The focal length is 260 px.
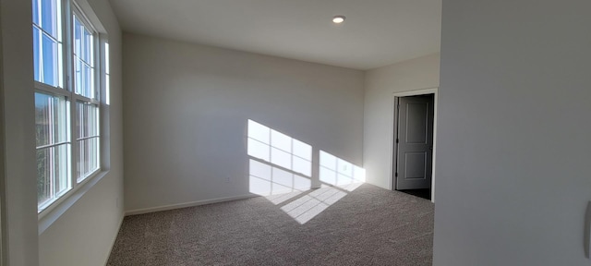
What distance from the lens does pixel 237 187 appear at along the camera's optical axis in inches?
181

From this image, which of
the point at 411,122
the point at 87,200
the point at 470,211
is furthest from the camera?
the point at 411,122

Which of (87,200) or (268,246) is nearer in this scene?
(87,200)

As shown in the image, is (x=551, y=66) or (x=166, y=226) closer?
(x=551, y=66)

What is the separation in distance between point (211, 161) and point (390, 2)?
3386 mm

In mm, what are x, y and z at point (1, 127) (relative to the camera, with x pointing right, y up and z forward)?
(-995, 17, 889)

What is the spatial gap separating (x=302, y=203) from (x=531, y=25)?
12.9ft

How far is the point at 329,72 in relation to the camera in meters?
5.52

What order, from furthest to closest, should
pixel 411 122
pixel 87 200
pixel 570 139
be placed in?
pixel 411 122
pixel 87 200
pixel 570 139

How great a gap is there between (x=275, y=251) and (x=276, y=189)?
2.20 m

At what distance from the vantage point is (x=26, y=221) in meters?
1.04

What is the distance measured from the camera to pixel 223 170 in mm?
4438

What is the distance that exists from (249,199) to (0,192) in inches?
152

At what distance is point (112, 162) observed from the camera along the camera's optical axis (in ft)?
9.36

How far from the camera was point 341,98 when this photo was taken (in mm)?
5699

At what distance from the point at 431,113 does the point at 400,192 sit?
1.86m

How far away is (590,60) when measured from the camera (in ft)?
2.48

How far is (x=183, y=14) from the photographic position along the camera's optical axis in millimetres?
3004

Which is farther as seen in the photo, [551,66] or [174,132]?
[174,132]

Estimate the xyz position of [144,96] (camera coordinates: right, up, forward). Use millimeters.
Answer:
(-2184, 528, 3801)

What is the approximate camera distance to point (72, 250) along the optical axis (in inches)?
65.6

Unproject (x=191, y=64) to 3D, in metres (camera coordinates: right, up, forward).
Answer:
(-1.62, 1.08, 4.11)

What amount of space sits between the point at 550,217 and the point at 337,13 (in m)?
2.61
